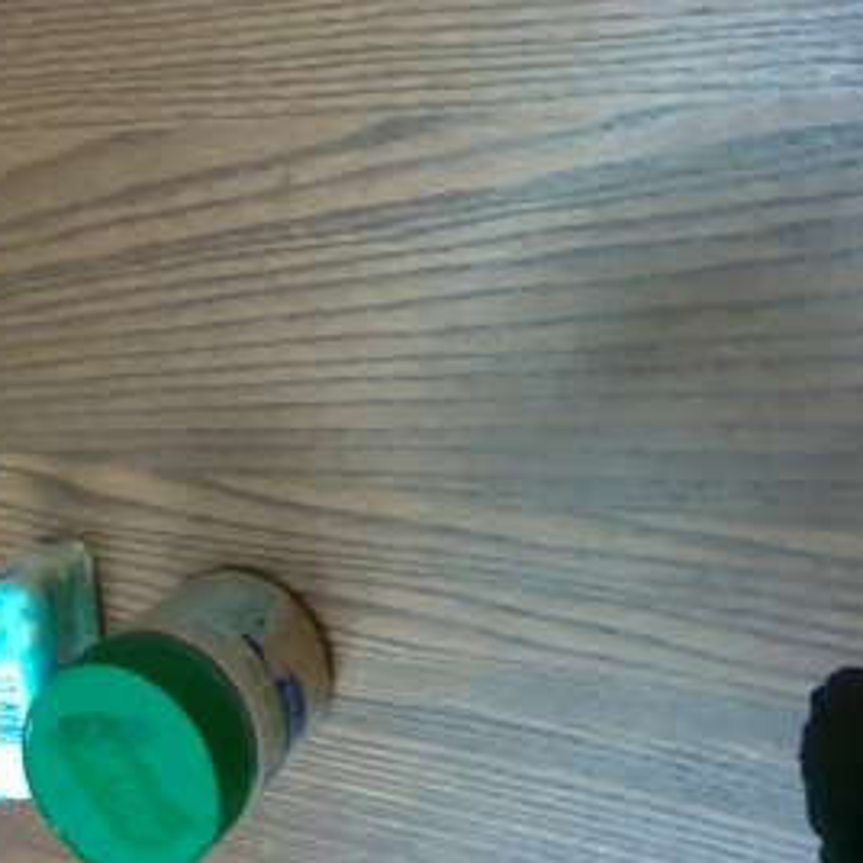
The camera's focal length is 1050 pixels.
Q: Test: the green-lidded jar width greater than 2.5 cm? Yes or no?
A: Yes
Q: Actual length of the green-lidded jar, please. Give it in cm.
A: 9.8
Q: please estimate depth for the green-lidded jar
Give it in cm.
A: 28.5
